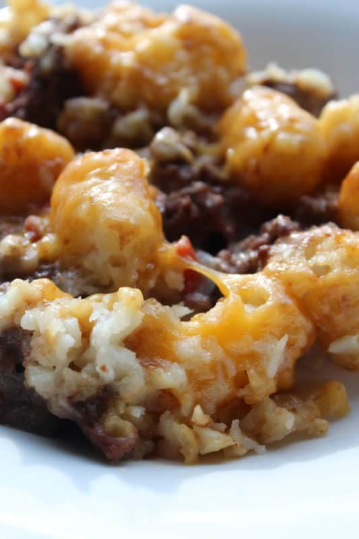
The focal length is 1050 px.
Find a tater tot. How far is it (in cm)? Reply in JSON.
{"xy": [230, 343], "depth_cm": 17.9}
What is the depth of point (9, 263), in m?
0.19
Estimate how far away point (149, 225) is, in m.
0.19
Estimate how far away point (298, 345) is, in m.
0.18
